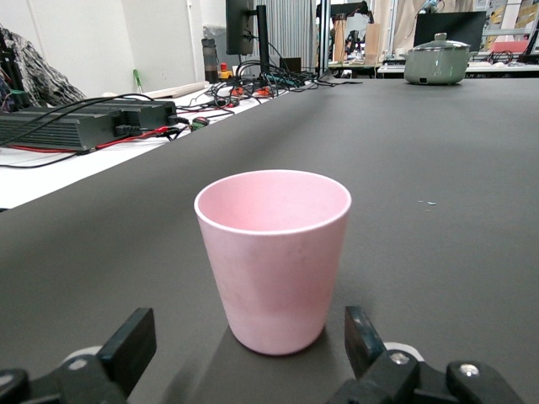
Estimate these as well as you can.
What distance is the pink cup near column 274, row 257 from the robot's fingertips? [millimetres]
~50 millimetres.
